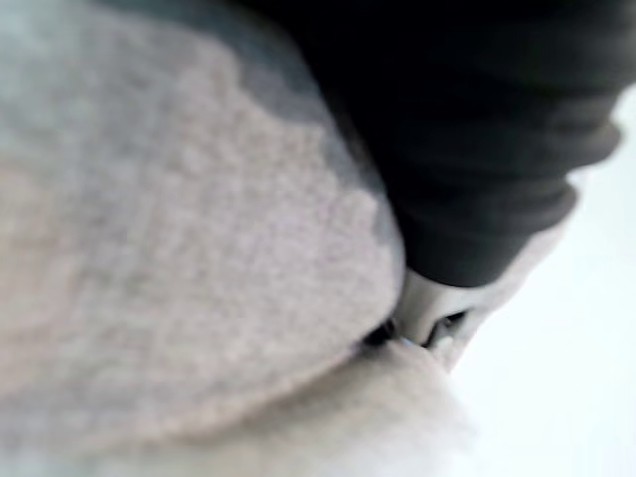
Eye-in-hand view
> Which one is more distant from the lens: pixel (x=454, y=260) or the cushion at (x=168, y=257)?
Pixel (x=454, y=260)
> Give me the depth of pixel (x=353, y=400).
About 0.074 m
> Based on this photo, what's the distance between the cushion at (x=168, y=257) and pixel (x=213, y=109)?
About 0.025 m
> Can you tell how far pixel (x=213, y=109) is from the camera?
About 0.049 m
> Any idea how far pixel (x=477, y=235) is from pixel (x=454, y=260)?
About 0.010 m
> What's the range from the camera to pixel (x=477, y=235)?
About 0.067 m
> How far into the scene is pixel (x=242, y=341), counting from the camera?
About 0.060 m
